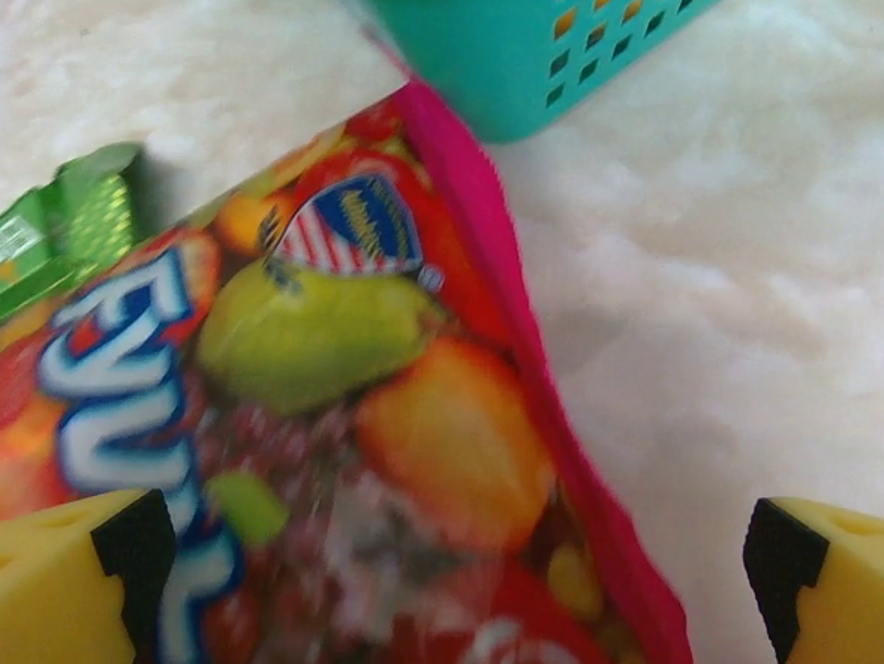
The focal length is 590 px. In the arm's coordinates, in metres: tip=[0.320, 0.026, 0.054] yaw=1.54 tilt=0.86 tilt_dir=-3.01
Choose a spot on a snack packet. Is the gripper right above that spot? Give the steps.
Snack packet: at (328, 439)
Spot straight below the gripper: (458, 524)
Error right in the image ≈ -0.022 m
Error up in the image ≈ 0.013 m
Image right, in the arm's axes = (cos(yaw), sin(yaw)) = (cos(1.54), sin(1.54)) = (0.031, 1.000)
Image up, in the arm's axes = (-sin(yaw), cos(yaw)) = (-1.000, 0.031)
Move = error right × image right + error up × image up = -0.022 × (0.031, 1.000) + 0.013 × (-1.000, 0.031) = (-0.014, -0.022) m
Goal = tip + move = (0.320, 0.026) + (-0.014, -0.022) = (0.306, 0.004) m
Length of the move = √((-0.014)² + (-0.022)²) = 0.026 m
Lined up (within 0.02 m)? 0.026 ≥ 0.02, so no
